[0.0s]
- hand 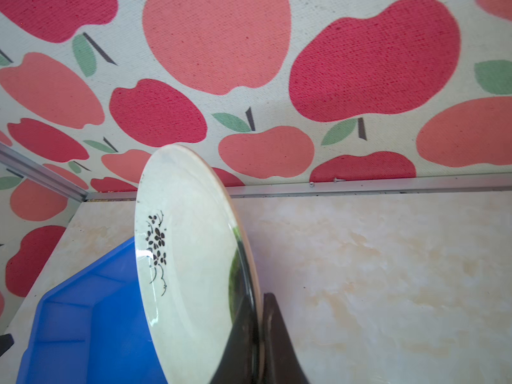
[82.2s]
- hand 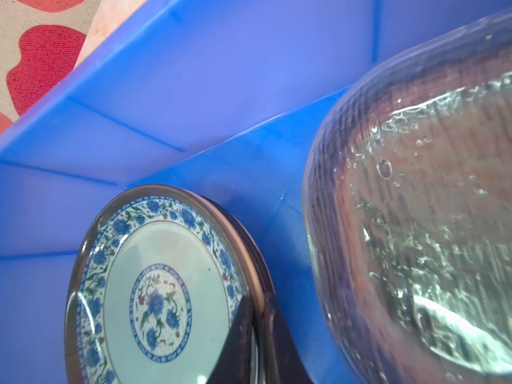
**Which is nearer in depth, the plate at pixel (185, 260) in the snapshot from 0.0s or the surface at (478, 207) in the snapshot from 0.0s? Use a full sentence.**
It looks like the plate at pixel (185, 260) in the snapshot from 0.0s is nearer.

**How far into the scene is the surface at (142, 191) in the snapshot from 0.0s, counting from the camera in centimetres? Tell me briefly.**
I'd say 16.8cm.

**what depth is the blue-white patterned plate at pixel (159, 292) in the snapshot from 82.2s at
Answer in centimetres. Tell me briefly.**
Roughly 14.3cm from the viewpoint.

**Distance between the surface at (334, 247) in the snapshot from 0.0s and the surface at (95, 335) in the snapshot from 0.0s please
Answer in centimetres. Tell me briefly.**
My estimate is 47.7cm.

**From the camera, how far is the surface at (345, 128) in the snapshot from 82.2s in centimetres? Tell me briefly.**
The depth is 9.7cm.

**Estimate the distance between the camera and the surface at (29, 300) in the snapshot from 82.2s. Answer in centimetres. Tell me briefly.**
That's 14.8cm.

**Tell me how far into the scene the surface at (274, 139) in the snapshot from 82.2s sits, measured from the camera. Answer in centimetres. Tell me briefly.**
Depth: 15.4cm.

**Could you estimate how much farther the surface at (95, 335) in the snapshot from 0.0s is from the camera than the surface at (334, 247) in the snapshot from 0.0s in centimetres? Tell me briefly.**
7.1cm behind.

